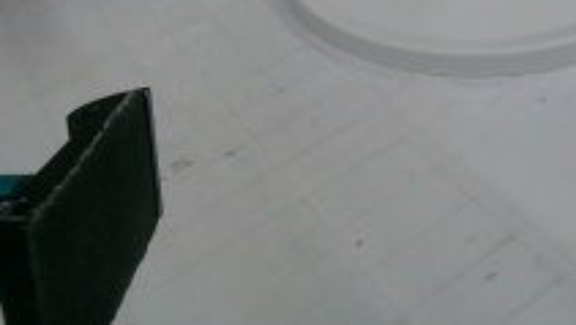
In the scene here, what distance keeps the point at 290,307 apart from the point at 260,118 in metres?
0.088

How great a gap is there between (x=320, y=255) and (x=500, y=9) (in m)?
0.137

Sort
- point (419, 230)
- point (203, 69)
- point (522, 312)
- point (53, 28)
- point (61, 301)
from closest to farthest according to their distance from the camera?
1. point (61, 301)
2. point (522, 312)
3. point (419, 230)
4. point (203, 69)
5. point (53, 28)

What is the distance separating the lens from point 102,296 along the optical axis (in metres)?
0.084

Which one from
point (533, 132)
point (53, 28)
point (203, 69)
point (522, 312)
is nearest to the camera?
point (522, 312)

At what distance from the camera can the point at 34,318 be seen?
70 mm

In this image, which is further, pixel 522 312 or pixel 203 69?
pixel 203 69

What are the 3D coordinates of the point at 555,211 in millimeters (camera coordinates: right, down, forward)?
(89, 16, 196)

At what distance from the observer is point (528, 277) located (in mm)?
180

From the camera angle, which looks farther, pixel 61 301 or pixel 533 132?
pixel 533 132

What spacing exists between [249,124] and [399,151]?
0.211ft

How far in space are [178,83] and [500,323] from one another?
174 millimetres

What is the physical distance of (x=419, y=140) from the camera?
8.83 inches

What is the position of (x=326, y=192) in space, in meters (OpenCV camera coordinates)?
(0.014, 0.011, 0.218)

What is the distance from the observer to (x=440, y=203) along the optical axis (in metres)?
0.206

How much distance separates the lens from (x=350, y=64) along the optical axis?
10.34 inches

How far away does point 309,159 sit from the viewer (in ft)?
0.752

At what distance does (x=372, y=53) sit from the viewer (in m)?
0.258

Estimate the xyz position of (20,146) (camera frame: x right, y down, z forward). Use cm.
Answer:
(-11.9, -0.8, 26.9)

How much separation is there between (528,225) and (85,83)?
8.32 inches

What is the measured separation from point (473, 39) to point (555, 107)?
4.3cm

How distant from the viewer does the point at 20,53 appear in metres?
0.322

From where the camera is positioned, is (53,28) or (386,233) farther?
(53,28)
